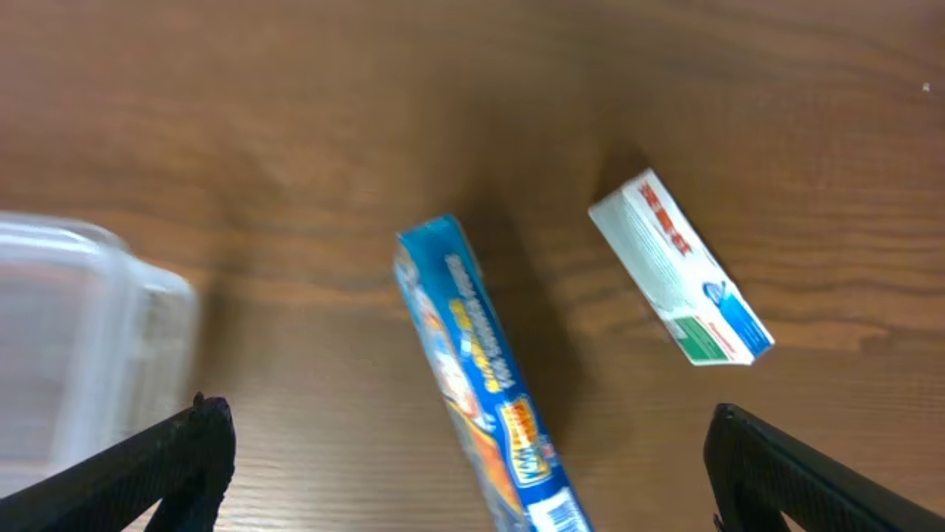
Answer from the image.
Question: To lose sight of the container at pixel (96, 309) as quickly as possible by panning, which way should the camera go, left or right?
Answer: Right

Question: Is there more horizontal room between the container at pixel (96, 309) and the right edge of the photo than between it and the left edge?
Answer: Yes

